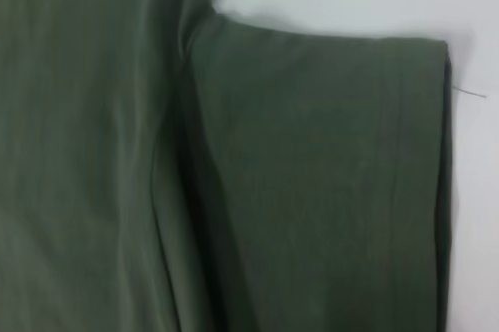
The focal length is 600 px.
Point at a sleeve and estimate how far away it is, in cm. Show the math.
Pixel: (317, 141)
Edge pixels: (199, 190), (448, 192)
Apparent size = sqrt((448 - 199)**2 + (192 - 190)**2) = 249 px
Physical size ~ 8.7 cm
Distance from the camera = focal length * physical size / apparent size = 600 * 8.7 / 249 = 21.0 cm
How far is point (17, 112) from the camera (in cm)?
29.8
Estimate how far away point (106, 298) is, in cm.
25.0
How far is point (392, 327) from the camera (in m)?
0.189
